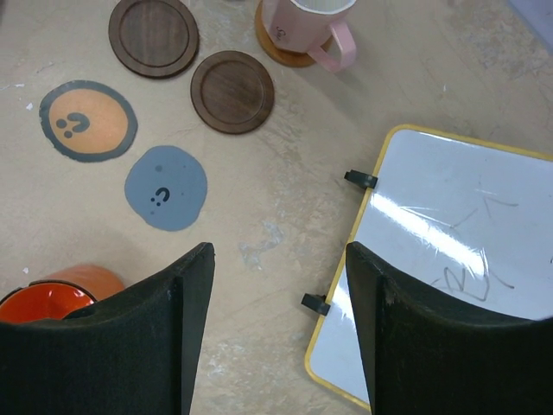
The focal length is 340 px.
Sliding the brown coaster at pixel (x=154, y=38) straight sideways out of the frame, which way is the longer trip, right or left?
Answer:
Right
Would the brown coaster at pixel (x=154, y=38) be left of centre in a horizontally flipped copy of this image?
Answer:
No
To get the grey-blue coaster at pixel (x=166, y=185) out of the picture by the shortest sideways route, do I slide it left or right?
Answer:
Left
